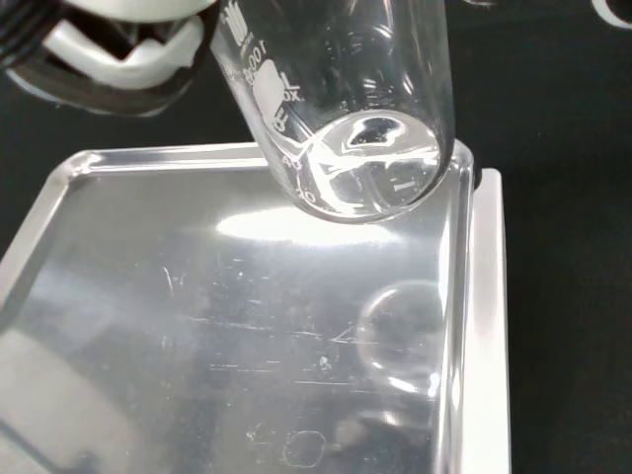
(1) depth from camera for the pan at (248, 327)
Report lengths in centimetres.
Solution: ~21.0 cm
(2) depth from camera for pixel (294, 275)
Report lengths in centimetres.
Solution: ~21.7 cm
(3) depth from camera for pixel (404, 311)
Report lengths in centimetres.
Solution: ~19.8 cm
